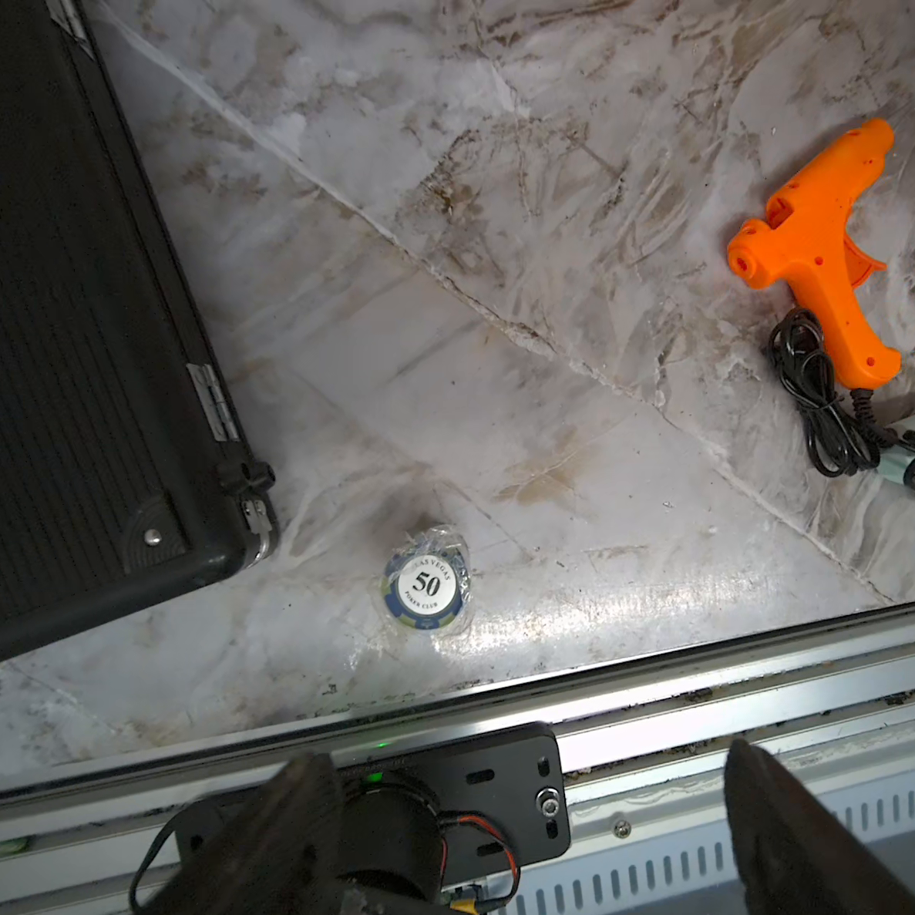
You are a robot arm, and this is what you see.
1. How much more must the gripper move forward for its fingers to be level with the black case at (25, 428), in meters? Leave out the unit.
0.12
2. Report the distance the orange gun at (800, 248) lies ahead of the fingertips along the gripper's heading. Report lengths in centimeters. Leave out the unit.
23
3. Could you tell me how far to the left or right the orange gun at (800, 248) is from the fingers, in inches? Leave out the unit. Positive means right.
5
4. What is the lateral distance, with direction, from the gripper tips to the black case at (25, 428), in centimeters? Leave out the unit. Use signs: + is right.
-19
